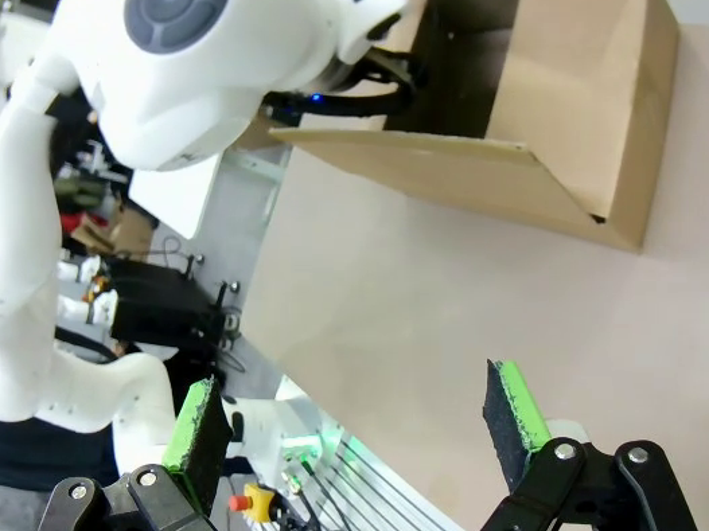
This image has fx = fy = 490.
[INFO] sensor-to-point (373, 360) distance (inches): 26.3
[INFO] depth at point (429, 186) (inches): 20.6
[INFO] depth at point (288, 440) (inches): 34.3
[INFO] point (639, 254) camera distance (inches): 16.2
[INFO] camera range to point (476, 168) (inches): 14.3
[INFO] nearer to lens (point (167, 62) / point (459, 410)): point (167, 62)
